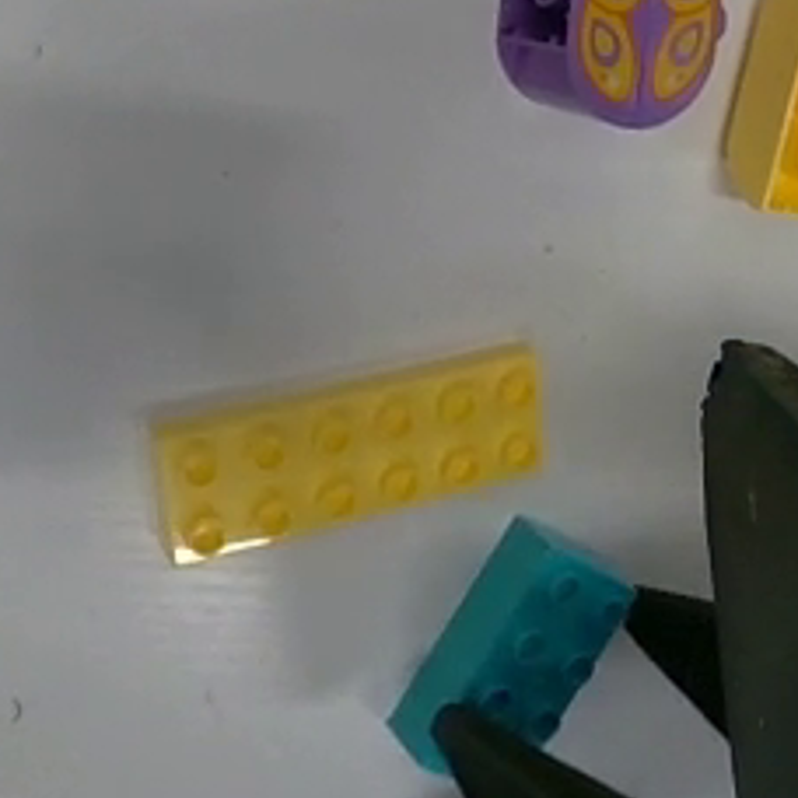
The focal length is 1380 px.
Question: After rotating the photo 90 degrees clockwise, is the yellow lego @ (285, 467) higher or lower than the teal rectangular brick @ (540, 614)?
Answer: Higher

Question: In a horizontally flipped copy of this photo, which side would the teal rectangular brick @ (540, 614) be on compared with the yellow lego @ (285, 467), right or left?
Answer: Left

